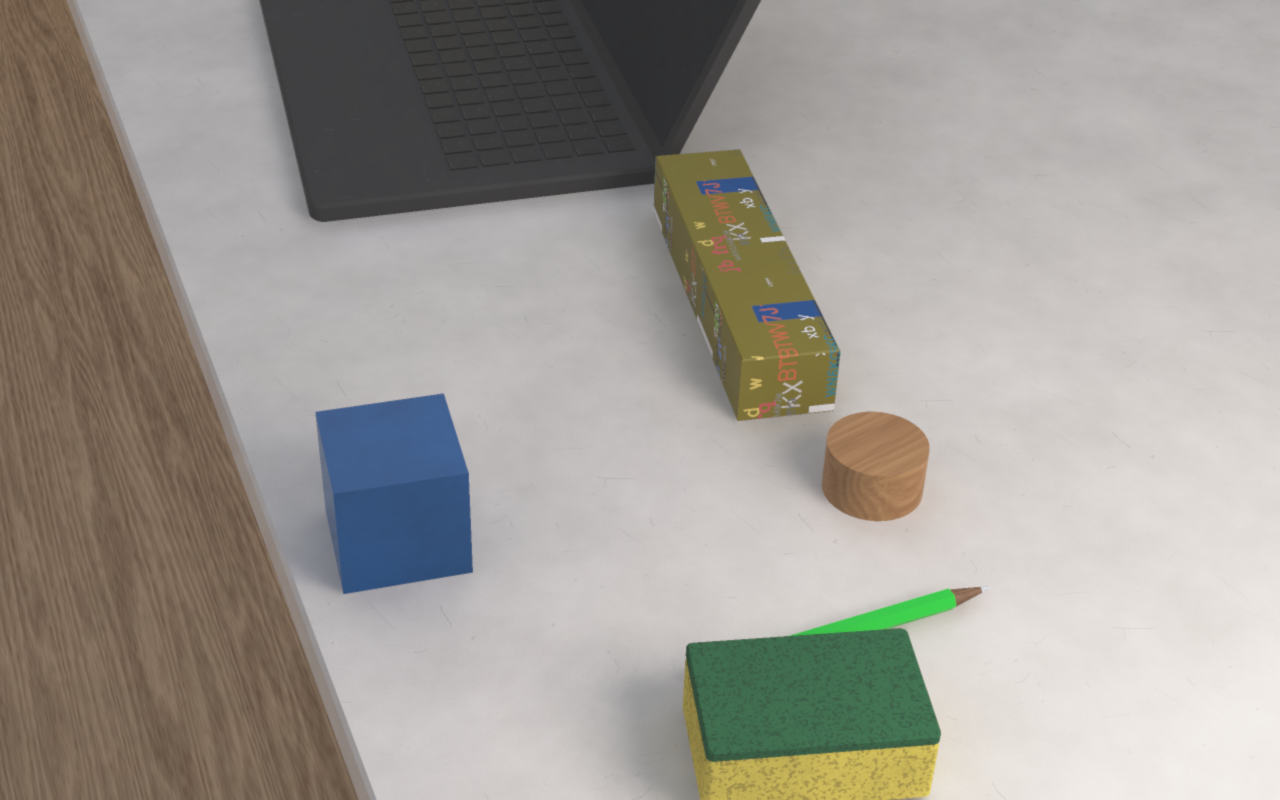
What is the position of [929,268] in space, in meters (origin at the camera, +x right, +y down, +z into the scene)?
(0.161, -0.073, 1.009)

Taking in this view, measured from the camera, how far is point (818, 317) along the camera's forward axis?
2.959 ft

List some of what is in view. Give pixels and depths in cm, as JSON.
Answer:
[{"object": "box", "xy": [745, 287], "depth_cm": 92.1}, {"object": "laptop", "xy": [490, 95], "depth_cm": 112.8}]

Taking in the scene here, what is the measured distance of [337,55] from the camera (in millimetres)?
1167

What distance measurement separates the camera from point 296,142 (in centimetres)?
107.9

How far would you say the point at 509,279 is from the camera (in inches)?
38.96

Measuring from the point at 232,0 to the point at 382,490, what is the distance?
609mm

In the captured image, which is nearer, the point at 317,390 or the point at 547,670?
the point at 547,670

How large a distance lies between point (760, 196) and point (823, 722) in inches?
15.04

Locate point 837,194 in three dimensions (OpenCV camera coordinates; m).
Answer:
(0.116, -0.121, 1.069)

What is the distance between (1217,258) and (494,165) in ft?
1.367

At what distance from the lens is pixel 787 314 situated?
2.963ft

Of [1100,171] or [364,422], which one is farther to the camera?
[1100,171]

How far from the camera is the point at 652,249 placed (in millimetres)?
1017

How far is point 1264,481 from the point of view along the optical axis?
869 millimetres

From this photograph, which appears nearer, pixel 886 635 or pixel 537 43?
pixel 886 635

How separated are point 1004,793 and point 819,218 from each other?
0.426m

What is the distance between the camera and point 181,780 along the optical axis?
6.030 feet
